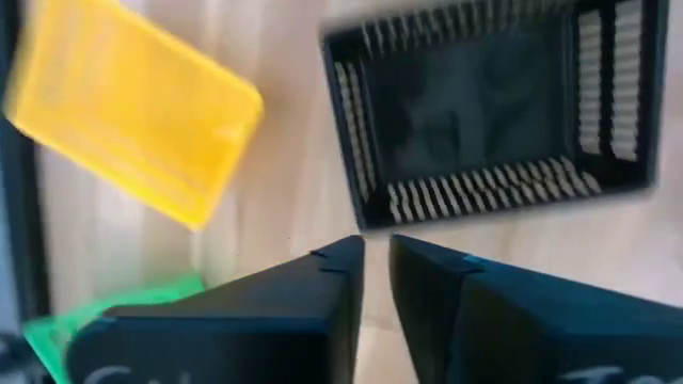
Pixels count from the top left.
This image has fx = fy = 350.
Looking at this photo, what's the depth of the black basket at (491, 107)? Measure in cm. 24.0 centimeters
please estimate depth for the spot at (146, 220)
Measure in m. 0.315 meters
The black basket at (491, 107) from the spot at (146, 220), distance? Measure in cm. 30.6 centimeters
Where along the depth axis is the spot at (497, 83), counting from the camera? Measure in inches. 9.2 inches
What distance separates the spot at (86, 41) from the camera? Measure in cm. 26.4 centimeters
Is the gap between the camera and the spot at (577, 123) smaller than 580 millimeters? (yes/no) Yes
